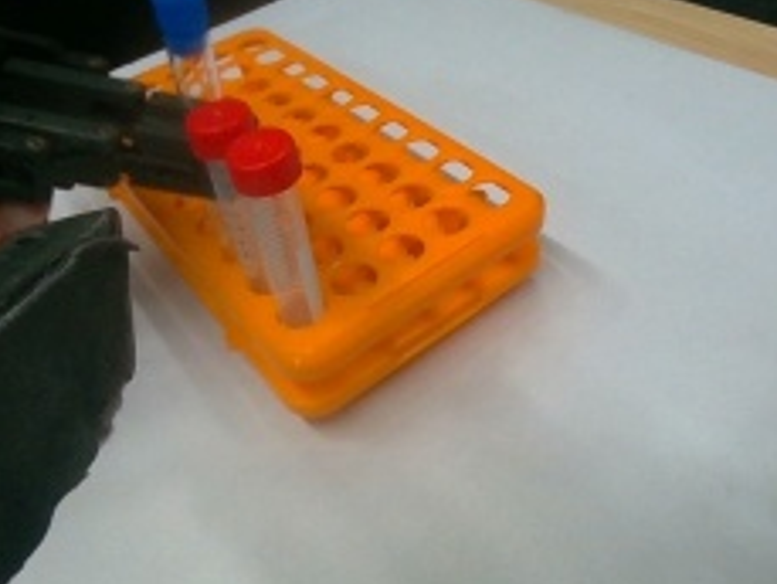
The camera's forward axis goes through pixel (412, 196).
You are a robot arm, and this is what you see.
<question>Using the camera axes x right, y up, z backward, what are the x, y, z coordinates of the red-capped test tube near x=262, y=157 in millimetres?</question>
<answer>(-42, 11, -207)</answer>
